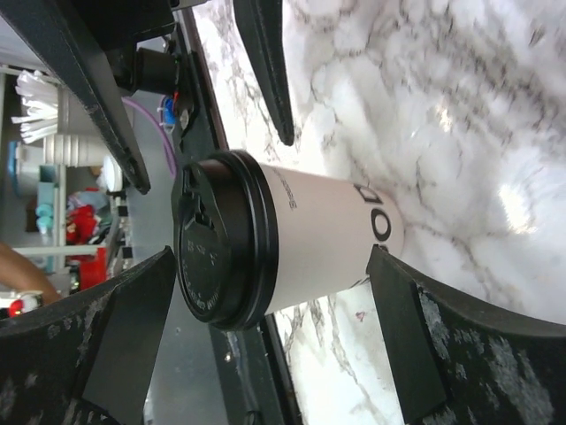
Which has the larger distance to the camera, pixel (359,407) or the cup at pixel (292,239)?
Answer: pixel (359,407)
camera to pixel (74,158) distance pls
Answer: about 856 mm
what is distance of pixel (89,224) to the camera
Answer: about 2125 mm
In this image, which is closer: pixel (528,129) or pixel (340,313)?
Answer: pixel (528,129)
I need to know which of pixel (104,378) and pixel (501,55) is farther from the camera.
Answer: pixel (501,55)
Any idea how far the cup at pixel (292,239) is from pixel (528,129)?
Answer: about 120 mm
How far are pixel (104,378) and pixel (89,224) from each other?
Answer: about 2341 mm
